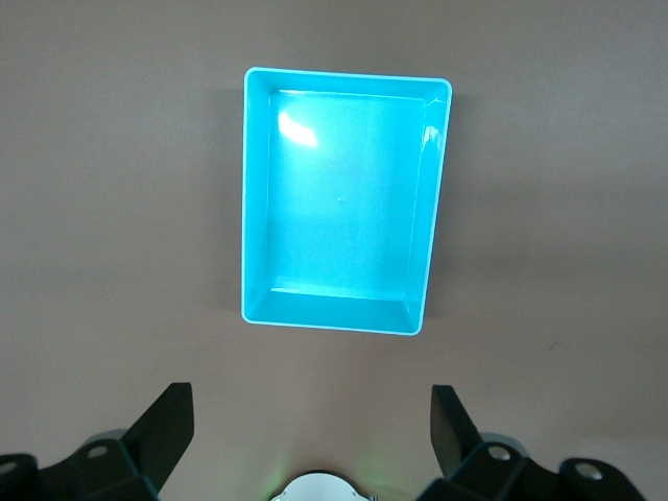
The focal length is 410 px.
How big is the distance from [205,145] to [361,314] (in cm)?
33.5

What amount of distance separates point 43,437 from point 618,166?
1.050 meters

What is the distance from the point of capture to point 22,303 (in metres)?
0.658

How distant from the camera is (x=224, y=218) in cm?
61.4

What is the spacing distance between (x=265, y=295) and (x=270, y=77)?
0.309 metres

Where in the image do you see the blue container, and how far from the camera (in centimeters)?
[339, 199], 60.2 centimeters

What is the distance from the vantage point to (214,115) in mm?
577

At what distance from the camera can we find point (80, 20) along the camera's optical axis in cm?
55.0

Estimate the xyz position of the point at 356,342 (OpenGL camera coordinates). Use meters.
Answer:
(0.031, -0.143, -0.659)

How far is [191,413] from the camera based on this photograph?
0.156 metres

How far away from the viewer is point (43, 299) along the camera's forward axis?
655 millimetres

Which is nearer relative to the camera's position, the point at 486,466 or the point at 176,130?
the point at 486,466

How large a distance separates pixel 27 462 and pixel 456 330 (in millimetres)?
612

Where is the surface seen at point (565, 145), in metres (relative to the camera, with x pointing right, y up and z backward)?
(0.325, 0.156, -0.573)

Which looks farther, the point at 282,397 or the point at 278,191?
the point at 282,397

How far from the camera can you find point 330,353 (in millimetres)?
665

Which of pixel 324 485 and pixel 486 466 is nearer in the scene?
pixel 486 466

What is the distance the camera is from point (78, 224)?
62.2cm
